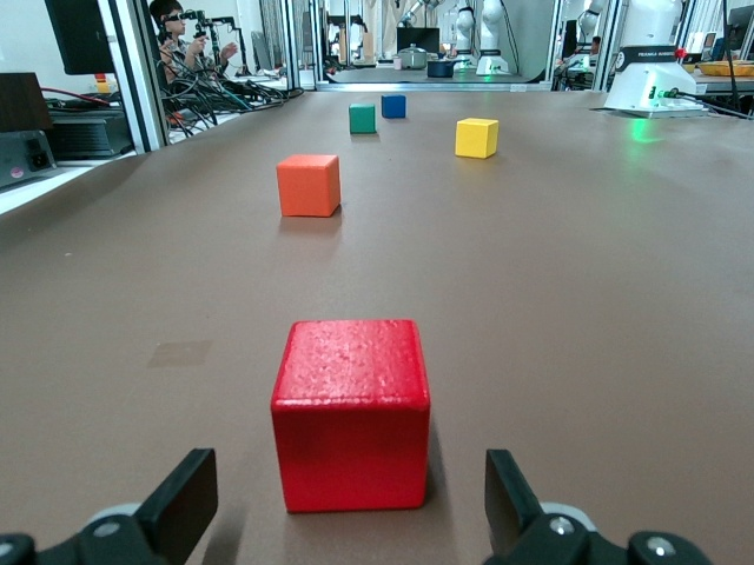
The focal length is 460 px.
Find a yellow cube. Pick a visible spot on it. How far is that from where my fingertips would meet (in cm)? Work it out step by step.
Where the fingertips would meet: pixel (352, 460), depth: about 16.4 cm
Yellow cube: pixel (475, 134), depth: about 66.4 cm
Forward = object depth - fingertip depth = 66.4 - 16.4 = 50.0 cm
Right of the fingertips: about 14.8 cm
Down from the fingertips: about -28.5 cm
Straight-line distance = sqrt(forward^2 + right^2 + down^2) = sqrt(50.0^2 + 14.8^2 + (-28.5)^2) = 59.4 cm
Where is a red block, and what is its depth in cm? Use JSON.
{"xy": [351, 389], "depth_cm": 14.5}
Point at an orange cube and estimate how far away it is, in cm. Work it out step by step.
Pixel: (308, 177)
Opposite edges: (278, 185), (339, 185)
Apparent size = 339 - 278 = 61 px
Physical size: about 5.8 cm
Depth = focal length * physical size / apparent size = 460 * 5.8 / 61 = 43.7 cm
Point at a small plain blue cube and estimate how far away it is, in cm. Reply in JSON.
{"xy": [394, 102], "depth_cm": 106.9}
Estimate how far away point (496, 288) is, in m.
0.306
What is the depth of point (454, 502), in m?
0.162
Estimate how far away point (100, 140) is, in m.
0.704
